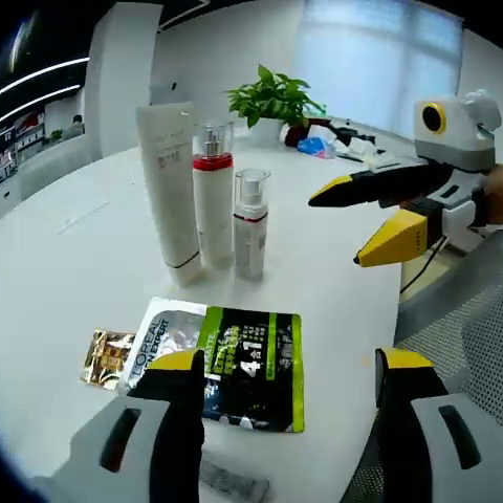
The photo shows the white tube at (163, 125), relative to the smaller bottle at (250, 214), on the left.
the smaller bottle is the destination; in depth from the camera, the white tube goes farther
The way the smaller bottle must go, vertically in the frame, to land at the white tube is up.
